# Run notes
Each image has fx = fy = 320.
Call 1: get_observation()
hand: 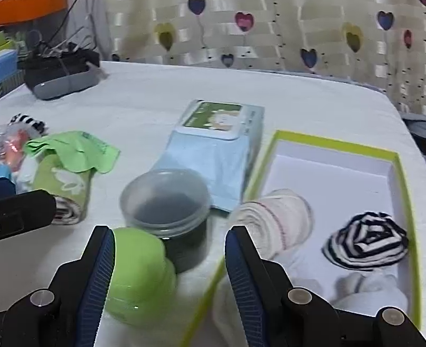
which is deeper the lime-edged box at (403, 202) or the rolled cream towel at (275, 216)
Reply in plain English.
Of the lime-edged box at (403, 202) and the rolled cream towel at (275, 216), the camera is farther from the lime-edged box.
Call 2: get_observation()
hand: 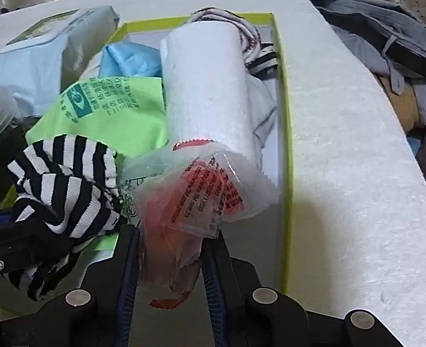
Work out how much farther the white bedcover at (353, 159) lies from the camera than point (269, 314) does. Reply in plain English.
The depth of the white bedcover at (353, 159) minus the depth of point (269, 314) comes out to 4.8 inches.
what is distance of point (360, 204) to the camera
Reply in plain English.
From where the picture was taken, point (360, 204) is about 6.8 inches away.
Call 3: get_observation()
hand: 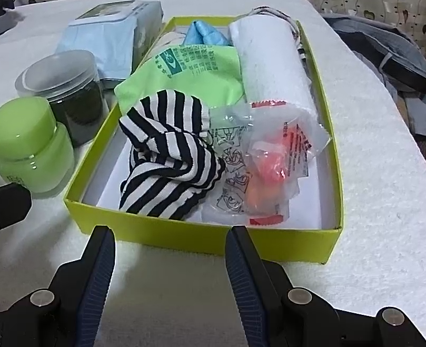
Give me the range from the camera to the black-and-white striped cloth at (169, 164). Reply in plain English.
The black-and-white striped cloth at (169, 164) is at a depth of 6.2 inches.
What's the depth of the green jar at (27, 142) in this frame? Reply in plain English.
The distance between the lens and the green jar at (27, 142) is 6.9 inches.
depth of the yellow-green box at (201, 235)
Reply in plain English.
The distance between the lens and the yellow-green box at (201, 235) is 6.4 inches.
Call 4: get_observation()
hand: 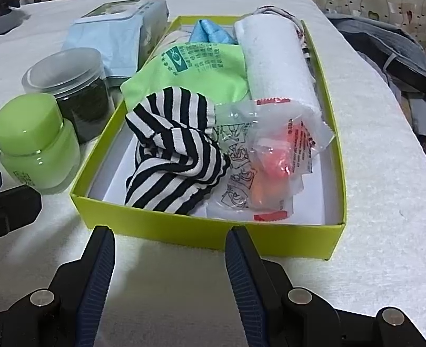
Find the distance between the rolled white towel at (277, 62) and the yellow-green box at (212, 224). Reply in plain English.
The real-world distance between the rolled white towel at (277, 62) and the yellow-green box at (212, 224) is approximately 4.4 inches.
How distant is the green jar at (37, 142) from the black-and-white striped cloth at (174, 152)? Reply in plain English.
From the black-and-white striped cloth at (174, 152) to the green jar at (37, 142) it is 3.6 inches.
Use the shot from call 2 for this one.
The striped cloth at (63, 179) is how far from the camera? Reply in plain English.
The striped cloth at (63, 179) appears at a camera distance of 4.8 inches.
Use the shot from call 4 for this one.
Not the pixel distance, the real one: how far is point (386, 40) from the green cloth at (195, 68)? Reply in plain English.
The distance from point (386, 40) to the green cloth at (195, 68) is 25.4 inches.
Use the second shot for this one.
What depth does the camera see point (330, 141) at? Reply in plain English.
Point (330, 141) is at a depth of 8.1 inches.
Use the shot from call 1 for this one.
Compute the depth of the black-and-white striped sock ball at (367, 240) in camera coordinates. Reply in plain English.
Relative to the camera, the black-and-white striped sock ball at (367, 240) sits at a depth of 9.6 inches.
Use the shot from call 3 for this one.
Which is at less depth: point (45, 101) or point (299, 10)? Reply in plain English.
Comparing point (45, 101) with point (299, 10), the nearer to the camera is point (45, 101).
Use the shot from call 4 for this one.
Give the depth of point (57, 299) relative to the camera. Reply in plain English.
The image puts point (57, 299) at a depth of 2.9 inches.
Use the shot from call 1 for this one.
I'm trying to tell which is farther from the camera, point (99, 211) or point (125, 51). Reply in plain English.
Of point (99, 211) and point (125, 51), the one farther from the camera is point (125, 51).
